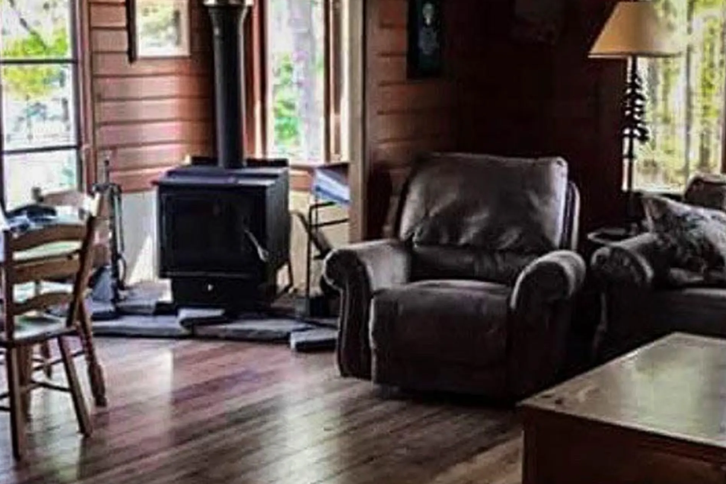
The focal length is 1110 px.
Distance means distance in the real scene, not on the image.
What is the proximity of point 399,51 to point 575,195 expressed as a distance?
1314mm

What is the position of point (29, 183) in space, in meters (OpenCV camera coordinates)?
(-2.02, -0.36, 6.72)

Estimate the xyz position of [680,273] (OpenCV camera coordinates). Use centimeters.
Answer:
(139, 13, 484)

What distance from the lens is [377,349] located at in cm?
495

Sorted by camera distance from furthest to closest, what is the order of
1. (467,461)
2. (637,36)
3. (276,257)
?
(276,257), (637,36), (467,461)

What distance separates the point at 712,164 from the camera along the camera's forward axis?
580cm

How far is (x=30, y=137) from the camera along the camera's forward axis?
262 inches

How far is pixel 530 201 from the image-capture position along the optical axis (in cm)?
525

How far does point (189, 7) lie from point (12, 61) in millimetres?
1330

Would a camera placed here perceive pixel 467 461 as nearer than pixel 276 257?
Yes

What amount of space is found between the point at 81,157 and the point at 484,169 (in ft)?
9.07

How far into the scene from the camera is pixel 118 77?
6971mm

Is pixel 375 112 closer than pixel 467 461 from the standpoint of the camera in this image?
No

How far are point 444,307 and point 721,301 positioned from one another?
1.16 meters

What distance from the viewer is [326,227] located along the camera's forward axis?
22.4 feet

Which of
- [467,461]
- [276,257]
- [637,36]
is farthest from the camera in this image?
[276,257]

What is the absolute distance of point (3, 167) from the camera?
21.5ft

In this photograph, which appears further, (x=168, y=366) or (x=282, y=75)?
(x=282, y=75)

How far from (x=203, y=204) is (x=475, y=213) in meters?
1.69

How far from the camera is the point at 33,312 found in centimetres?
457

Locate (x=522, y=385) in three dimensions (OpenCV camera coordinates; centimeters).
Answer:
(68, 61, 474)

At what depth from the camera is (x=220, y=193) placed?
20.3 feet

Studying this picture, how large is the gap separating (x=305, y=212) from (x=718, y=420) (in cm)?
424
